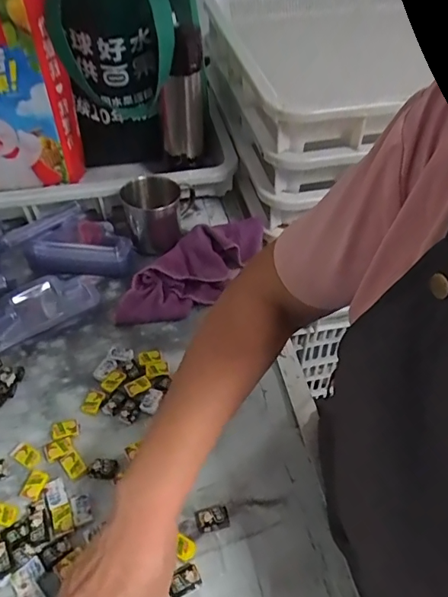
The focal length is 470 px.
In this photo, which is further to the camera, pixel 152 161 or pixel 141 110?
pixel 152 161

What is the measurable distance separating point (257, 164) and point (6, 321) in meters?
0.43

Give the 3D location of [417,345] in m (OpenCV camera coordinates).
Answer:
(0.112, 0.027, 0.272)

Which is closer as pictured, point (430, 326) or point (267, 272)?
point (430, 326)

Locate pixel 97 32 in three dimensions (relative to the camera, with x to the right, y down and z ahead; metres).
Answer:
(-0.148, -0.312, 0.552)

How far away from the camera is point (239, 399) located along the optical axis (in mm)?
391

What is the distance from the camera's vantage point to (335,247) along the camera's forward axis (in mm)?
332

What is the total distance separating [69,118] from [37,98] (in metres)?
0.06

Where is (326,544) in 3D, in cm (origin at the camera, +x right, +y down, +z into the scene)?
(9.0, 21.7, 41.6)

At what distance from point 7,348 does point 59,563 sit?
25.7cm

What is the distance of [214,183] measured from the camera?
0.72 meters

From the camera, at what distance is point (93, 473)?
0.46 m

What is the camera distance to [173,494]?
0.35 metres

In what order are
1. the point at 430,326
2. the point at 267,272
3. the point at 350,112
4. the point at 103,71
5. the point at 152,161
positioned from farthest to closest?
the point at 152,161 > the point at 103,71 > the point at 350,112 > the point at 267,272 > the point at 430,326

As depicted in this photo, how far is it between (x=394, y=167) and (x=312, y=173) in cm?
33.3

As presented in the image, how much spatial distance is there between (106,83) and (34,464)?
0.47 meters

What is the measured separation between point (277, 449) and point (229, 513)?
3.20 inches

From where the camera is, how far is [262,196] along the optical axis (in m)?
0.65

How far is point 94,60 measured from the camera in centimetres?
58.2

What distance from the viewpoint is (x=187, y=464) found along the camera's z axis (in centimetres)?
35.7

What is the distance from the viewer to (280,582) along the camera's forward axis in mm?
397

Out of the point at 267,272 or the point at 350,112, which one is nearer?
the point at 267,272

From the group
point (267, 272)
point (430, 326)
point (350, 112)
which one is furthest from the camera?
point (350, 112)
